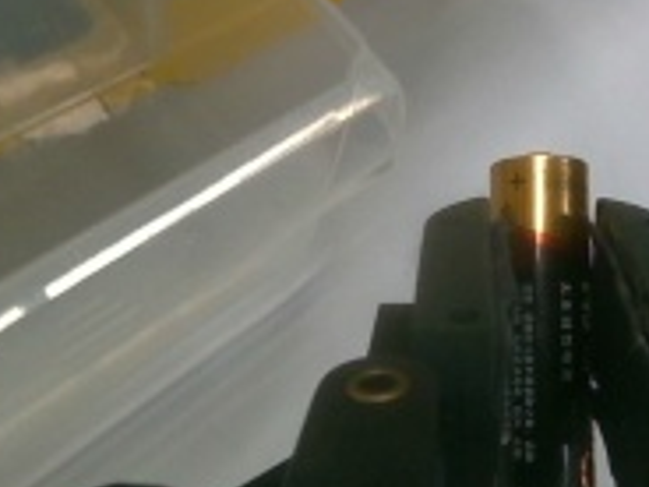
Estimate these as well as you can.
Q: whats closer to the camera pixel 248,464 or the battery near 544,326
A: battery near 544,326
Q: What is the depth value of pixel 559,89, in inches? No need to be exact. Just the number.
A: 10
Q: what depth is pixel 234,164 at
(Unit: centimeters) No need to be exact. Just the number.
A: 12
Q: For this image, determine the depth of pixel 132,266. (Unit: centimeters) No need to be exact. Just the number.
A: 11
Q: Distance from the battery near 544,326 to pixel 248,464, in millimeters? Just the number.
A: 129
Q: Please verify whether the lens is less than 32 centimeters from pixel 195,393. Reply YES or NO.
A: YES.
